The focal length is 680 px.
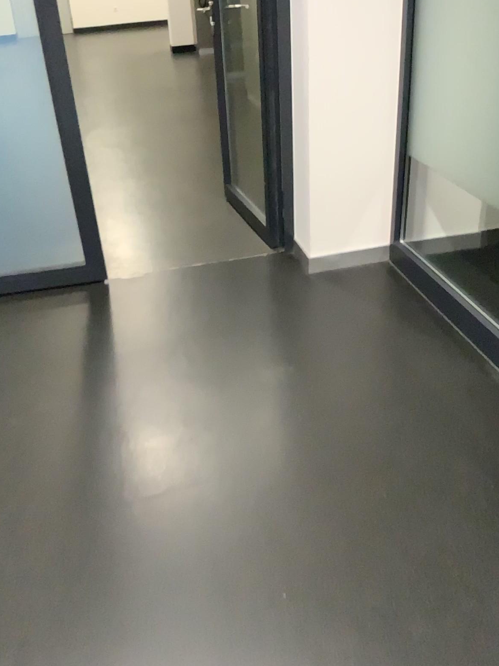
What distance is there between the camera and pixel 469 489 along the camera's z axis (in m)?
1.93

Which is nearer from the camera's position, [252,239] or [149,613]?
[149,613]

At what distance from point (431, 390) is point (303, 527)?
2.51 feet

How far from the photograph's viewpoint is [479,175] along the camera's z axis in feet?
7.80

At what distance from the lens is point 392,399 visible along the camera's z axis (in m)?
2.31

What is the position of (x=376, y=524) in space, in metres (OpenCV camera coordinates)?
(0.34, 0.52, 1.84)

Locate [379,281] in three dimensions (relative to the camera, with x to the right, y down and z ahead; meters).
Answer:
(0.58, -0.23, 3.08)

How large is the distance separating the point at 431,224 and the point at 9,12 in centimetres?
204

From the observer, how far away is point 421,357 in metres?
2.52

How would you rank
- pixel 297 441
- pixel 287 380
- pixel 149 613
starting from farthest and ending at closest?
pixel 287 380, pixel 297 441, pixel 149 613

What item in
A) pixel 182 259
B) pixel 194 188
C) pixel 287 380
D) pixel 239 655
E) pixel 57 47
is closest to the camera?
pixel 239 655

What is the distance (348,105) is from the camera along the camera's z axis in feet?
9.54

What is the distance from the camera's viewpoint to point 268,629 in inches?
62.2

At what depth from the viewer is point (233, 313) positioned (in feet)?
9.55

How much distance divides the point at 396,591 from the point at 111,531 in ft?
2.54

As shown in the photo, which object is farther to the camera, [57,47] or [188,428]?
[57,47]

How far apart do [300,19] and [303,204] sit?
785mm

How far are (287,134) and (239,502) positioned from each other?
71.6 inches

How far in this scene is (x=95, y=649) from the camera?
156cm

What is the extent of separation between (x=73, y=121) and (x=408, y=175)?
152cm

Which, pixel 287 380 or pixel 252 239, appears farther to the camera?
pixel 252 239

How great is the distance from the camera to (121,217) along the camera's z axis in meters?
3.96

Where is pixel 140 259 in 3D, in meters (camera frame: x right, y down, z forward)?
(-0.55, -0.38, 3.47)
